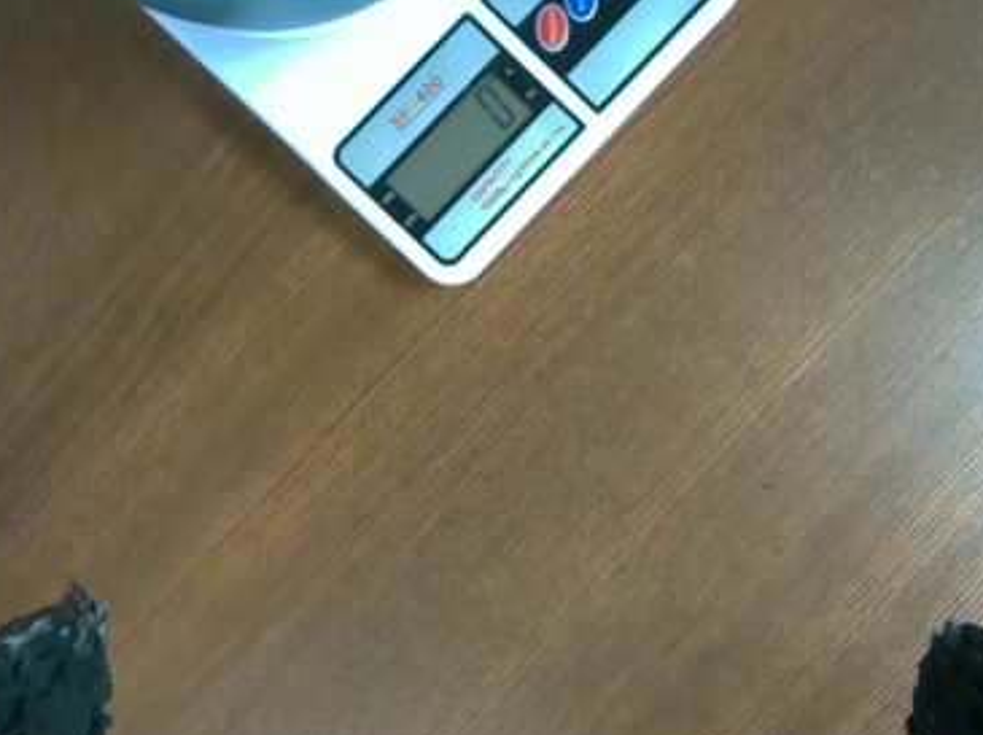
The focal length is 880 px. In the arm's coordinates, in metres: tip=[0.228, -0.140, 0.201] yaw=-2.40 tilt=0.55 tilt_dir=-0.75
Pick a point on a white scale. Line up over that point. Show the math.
White scale: at (451, 98)
Going straight down, the gripper lands at: (551, 505)
Offset right in the picture ≈ -0.036 m
Offset up in the picture ≈ 0.137 m
Picture right, in the arm's axes = (cos(yaw), sin(yaw)) = (cos(-2.40), sin(-2.40)) = (-0.737, -0.675)
Picture up, in the arm's axes = (-sin(yaw), cos(yaw)) = (0.675, -0.737)
Move = offset right * picture right + offset up * picture up = -0.036 * (-0.737, -0.675) + 0.137 * (0.675, -0.737) = (0.119, -0.077) m
New position = tip + move = (0.228, -0.140) + (0.119, -0.077) = (0.347, -0.217) m
Length of the move = sqrt(0.119^2 + (-0.077)^2) = 0.142 m
Lined up already (within 0.02 m)? 0.142 >= 0.02, so no
